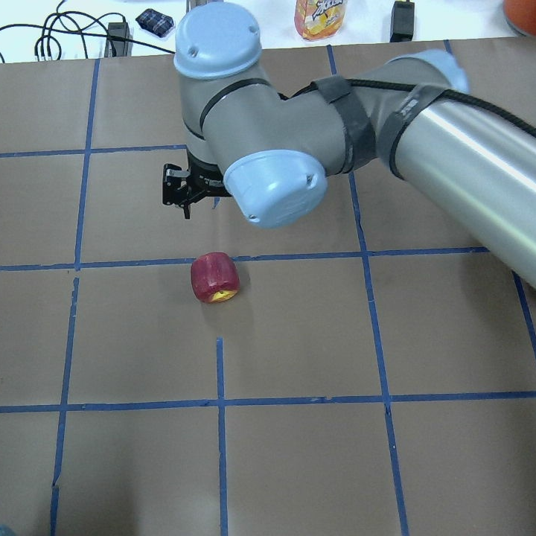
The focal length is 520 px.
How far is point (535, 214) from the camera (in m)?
0.316
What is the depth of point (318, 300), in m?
0.844
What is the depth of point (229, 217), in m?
0.913
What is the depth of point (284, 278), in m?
0.864
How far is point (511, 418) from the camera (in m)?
0.755
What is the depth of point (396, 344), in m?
0.807
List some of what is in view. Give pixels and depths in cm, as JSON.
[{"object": "black power adapter", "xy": [401, 28], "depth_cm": 115.2}, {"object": "dark checkered pouch", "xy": [151, 20], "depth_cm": 121.0}, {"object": "orange juice bottle", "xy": [314, 19], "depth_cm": 114.0}, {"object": "black cable bundle", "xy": [74, 27], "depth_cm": 122.5}, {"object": "black power brick", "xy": [117, 29], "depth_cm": 120.8}]
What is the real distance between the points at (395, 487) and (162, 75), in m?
0.852
